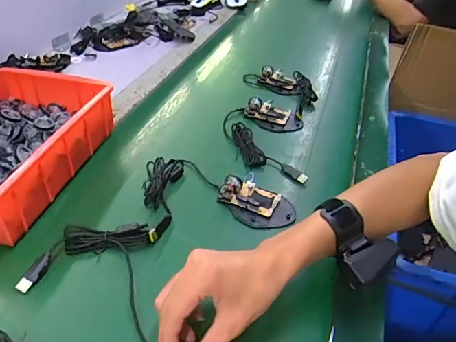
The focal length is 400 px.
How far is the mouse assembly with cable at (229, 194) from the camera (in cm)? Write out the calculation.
Edge pixels: (142, 184), (296, 213)
Real size ≈ 21.8 cm
Size in pixels = √((296 - 142)² + (213 - 184)²) = 157 px
Depth = focal length · real size / size in pixels = 400 · 21.8 / 157 = 55.5 cm
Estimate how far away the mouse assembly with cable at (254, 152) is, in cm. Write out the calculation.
Edge pixels: (227, 114), (307, 180)
Real size ≈ 17.4 cm
Size in pixels = √((307 - 227)² + (180 - 114)²) = 104 px
Depth = focal length · real size / size in pixels = 400 · 17.4 / 104 = 66.9 cm
